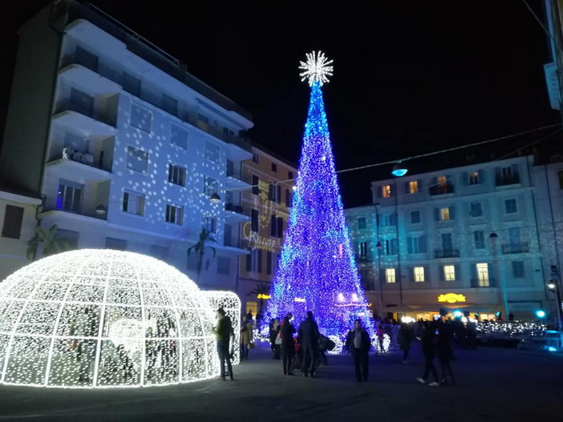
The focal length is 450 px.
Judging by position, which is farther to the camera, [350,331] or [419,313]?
[419,313]

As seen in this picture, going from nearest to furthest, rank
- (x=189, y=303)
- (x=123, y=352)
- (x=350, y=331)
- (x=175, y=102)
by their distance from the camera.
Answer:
(x=123, y=352), (x=189, y=303), (x=350, y=331), (x=175, y=102)

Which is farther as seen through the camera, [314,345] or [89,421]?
[314,345]

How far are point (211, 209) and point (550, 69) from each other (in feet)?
76.1

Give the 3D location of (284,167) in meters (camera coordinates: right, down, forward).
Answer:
(0.29, -4.54, 46.84)

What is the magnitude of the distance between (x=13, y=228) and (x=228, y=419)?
65.7 ft

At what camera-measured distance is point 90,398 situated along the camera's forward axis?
8.73 m

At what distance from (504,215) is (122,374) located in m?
39.4

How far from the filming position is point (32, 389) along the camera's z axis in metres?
9.45

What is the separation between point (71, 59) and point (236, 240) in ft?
60.4

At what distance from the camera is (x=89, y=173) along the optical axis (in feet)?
84.9

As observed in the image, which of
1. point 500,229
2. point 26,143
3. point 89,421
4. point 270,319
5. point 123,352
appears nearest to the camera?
point 89,421

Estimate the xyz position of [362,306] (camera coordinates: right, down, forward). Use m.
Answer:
(3.70, 4.33, 20.27)

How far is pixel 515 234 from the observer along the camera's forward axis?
40.4m

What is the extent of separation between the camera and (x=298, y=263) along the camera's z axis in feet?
68.7

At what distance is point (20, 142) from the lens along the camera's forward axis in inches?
1043

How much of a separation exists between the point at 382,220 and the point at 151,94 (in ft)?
90.3

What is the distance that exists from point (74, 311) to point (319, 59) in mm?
17130

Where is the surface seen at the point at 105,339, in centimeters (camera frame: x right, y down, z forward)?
(-397, 291, 1005)

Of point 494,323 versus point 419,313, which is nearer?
point 494,323

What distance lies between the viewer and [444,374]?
11578 mm

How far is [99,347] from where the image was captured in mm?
9953

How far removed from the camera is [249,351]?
2044 cm
